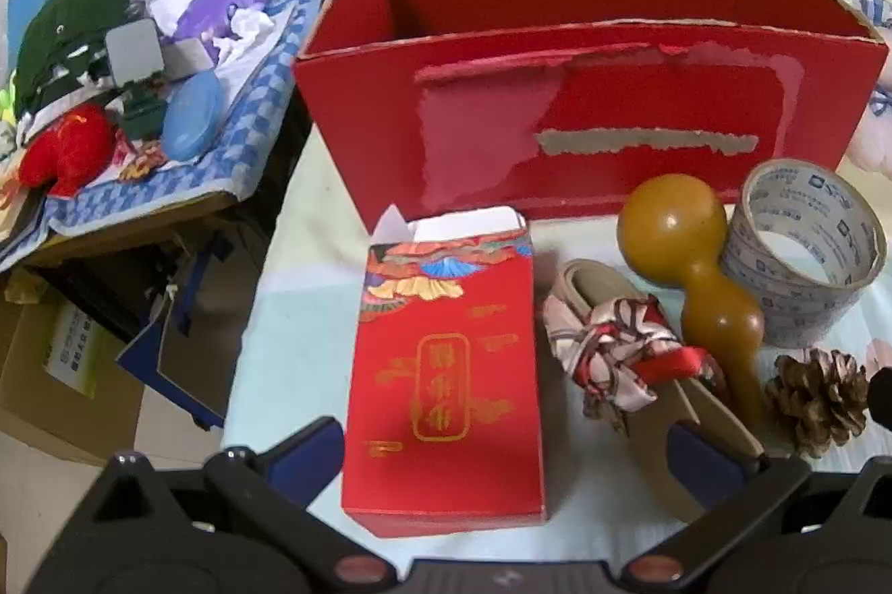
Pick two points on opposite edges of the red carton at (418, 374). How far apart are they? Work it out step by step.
Real size ≈ 7.7 cm
Opposite edges: (350, 378), (536, 368)
Size in the image = √((536 − 350)² + (378 − 368)²) = 186 px
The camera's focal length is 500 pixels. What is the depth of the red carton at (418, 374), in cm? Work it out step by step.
Depth = focal length × real size / size in the image = 500 × 7.7 / 186 = 20.7 cm
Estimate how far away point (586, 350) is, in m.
0.176
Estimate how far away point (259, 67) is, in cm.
46.0
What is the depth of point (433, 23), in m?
0.354
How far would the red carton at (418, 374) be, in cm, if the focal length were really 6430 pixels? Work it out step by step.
Depth = focal length × real size / size in the image = 6430 × 7.7 / 186 = 266.2 cm
